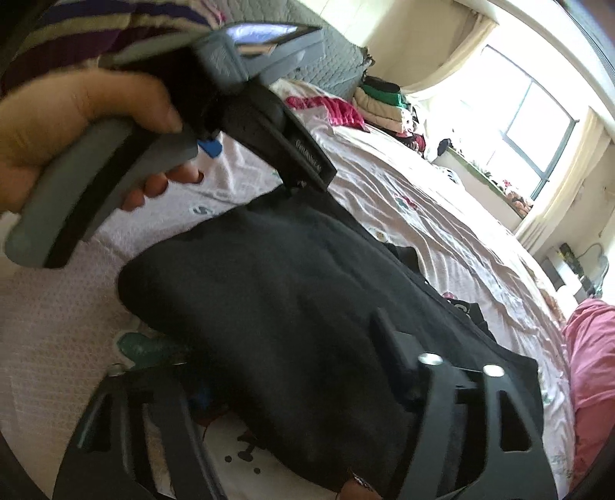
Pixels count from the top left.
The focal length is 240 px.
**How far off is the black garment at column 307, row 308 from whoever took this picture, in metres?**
0.127 metres

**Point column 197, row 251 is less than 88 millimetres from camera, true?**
no

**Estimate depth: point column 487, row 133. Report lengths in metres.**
2.166 metres

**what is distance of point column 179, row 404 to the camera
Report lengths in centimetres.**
5.2 centimetres

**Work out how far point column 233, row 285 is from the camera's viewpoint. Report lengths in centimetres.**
11.3 centimetres

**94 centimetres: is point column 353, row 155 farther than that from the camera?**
no

